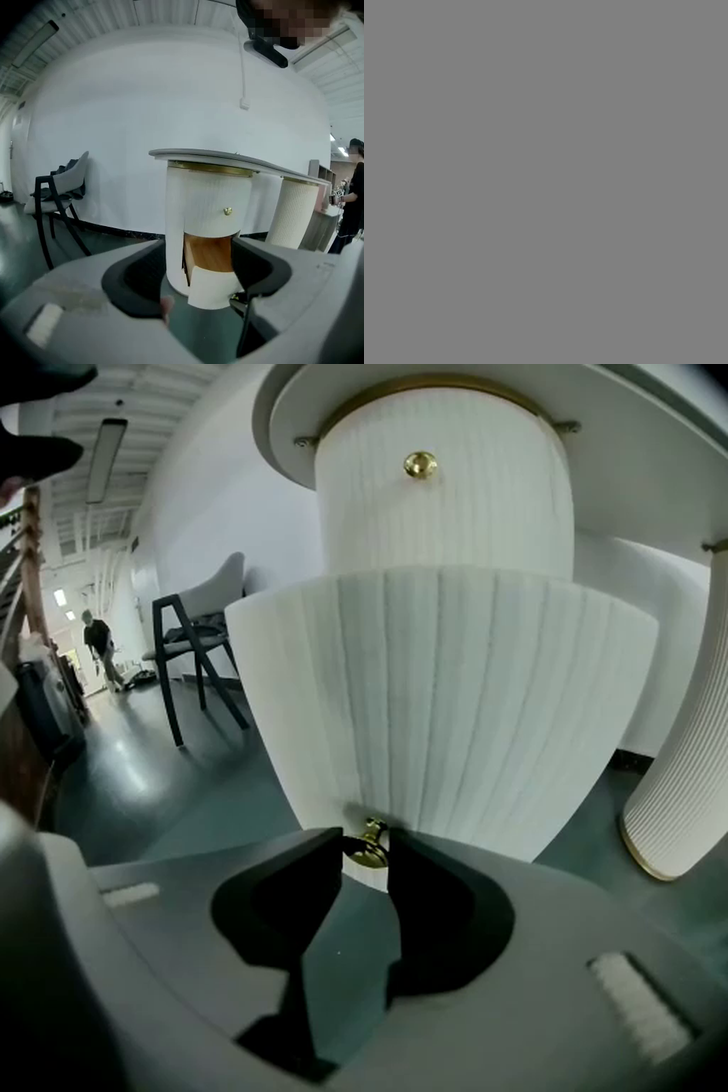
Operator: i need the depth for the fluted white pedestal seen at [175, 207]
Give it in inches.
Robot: roughly 14.7 inches
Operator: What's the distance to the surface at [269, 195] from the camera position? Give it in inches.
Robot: roughly 32.5 inches
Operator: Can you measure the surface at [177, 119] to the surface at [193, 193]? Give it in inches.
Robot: roughly 25.5 inches
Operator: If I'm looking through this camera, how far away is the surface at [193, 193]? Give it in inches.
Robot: roughly 12.7 inches
